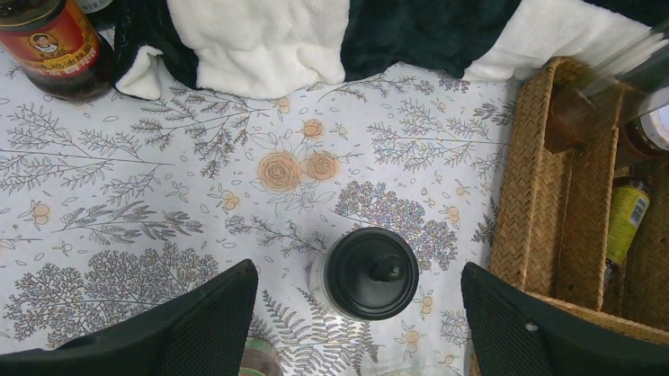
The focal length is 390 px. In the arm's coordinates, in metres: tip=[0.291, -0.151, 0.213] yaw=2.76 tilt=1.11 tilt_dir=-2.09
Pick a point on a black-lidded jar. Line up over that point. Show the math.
Black-lidded jar: pixel (365, 273)
Going straight down, the gripper lands at: (303, 289)
Error right in the picture ≈ 0.028 m
Error up in the picture ≈ 0.006 m
Picture right, in the arm's axes = (cos(yaw), sin(yaw)) = (cos(2.76), sin(2.76)) = (-0.928, 0.372)
Picture up, in the arm's axes = (-sin(yaw), cos(yaw)) = (-0.372, -0.928)
Move = error right * picture right + error up * picture up = 0.028 * (-0.928, 0.372) + 0.006 * (-0.372, -0.928) = (-0.028, 0.005) m
Target = tip + move = (0.291, -0.151) + (-0.028, 0.005) = (0.263, -0.146) m
Distance to move = sqrt((-0.028)^2 + 0.005^2) = 0.028 m
Already lined up (within 0.02 m)? 0.028 >= 0.02, so no
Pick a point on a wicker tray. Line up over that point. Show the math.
Wicker tray: pixel (659, 305)
Going straight down, the gripper lands at: (303, 289)
Error right in the picture ≈ 0.340 m
Error up in the picture ≈ -0.015 m
Picture right, in the arm's axes = (cos(yaw), sin(yaw)) = (cos(2.76), sin(2.76)) = (-0.928, 0.372)
Picture up, in the arm's axes = (-sin(yaw), cos(yaw)) = (-0.372, -0.928)
Move = error right * picture right + error up * picture up = 0.340 * (-0.928, 0.372) + (-0.015) * (-0.372, -0.928) = (-0.310, 0.140) m
Target = tip + move = (0.291, -0.151) + (-0.310, 0.140) = (-0.019, -0.011) m
Distance to move = sqrt((-0.310)^2 + 0.140^2) = 0.340 m
Already lined up (within 0.02 m)? 0.340 >= 0.02, so no
